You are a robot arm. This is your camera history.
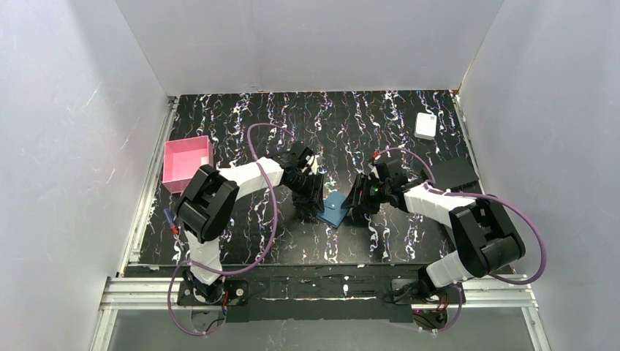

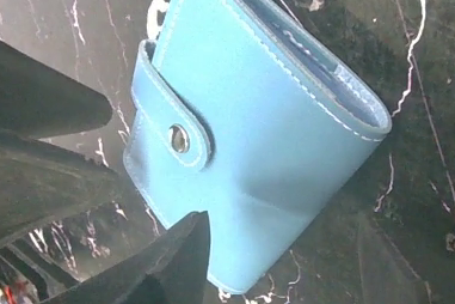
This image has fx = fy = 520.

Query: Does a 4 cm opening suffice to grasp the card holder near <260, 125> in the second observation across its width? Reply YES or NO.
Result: NO
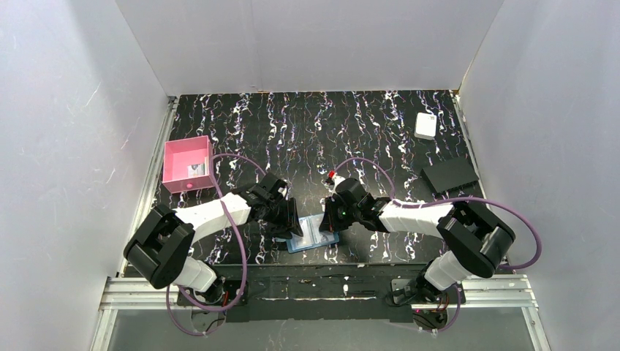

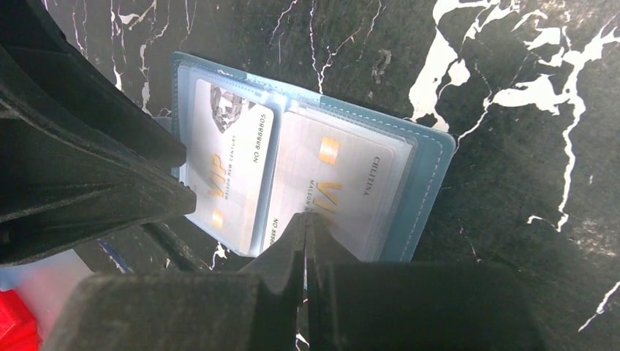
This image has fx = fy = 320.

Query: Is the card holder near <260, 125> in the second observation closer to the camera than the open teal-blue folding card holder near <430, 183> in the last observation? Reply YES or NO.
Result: NO
